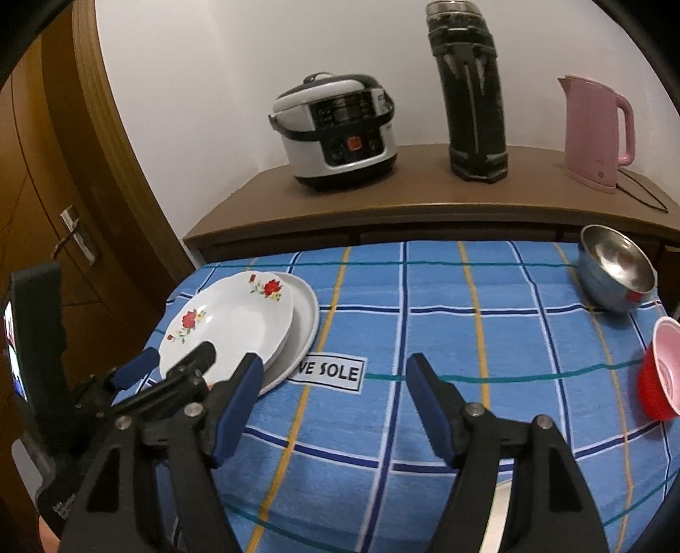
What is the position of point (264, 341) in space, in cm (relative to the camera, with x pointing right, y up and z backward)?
(-7.4, -5.6, -27.7)

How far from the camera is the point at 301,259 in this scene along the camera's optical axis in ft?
1.249

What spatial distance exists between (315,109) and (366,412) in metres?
0.407

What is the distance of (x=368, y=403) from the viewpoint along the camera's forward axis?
0.204 m

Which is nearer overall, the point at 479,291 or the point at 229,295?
the point at 479,291

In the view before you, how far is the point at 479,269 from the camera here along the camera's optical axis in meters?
0.280

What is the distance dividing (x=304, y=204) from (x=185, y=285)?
10.11 inches

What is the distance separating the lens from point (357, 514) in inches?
5.35

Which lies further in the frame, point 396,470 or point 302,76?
point 302,76

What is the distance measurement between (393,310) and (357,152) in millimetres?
270

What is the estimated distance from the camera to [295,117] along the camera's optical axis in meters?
0.348

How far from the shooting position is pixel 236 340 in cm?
29.2

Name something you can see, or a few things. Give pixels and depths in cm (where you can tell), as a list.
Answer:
- brown counter [264, 200]: 51.4 cm
- printed label [330, 372]: 23.4 cm
- tall black flask [470, 94]: 25.2 cm
- pink kettle [593, 132]
- plain white plate [304, 332]: 27.8 cm
- rice cooker [336, 132]: 35.4 cm

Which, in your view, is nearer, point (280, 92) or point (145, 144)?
point (145, 144)

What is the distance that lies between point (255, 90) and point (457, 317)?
2.572 ft

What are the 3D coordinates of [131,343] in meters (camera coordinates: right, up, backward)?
(-0.526, -0.137, -0.528)

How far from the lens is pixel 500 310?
0.231 meters

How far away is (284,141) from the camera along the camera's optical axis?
0.403 m
